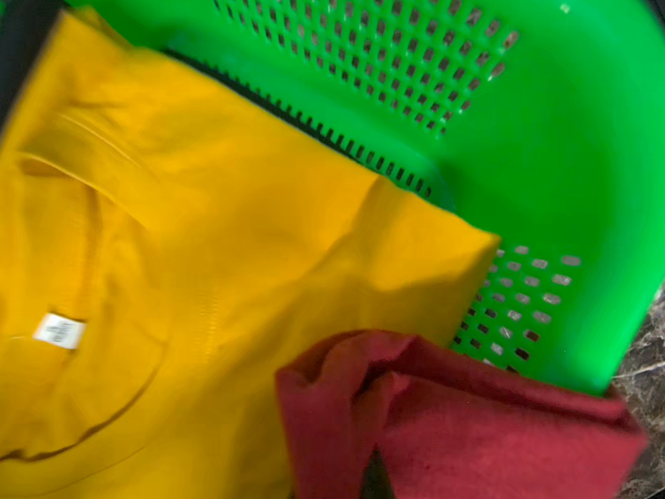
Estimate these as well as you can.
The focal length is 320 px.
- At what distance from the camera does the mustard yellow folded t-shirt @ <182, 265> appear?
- Its depth is about 15.1 centimetres.
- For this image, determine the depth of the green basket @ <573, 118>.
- That's 10.5 centimetres.
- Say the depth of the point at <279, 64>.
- 16.3 centimetres from the camera.
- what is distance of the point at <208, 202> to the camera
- Around 14.9 centimetres.
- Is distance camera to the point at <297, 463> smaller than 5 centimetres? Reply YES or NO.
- NO
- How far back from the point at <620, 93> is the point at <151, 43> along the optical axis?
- by 7.9 centimetres
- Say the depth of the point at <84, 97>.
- Close to 14.5 centimetres.
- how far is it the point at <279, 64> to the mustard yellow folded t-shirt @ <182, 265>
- Looks like 10.5 centimetres.
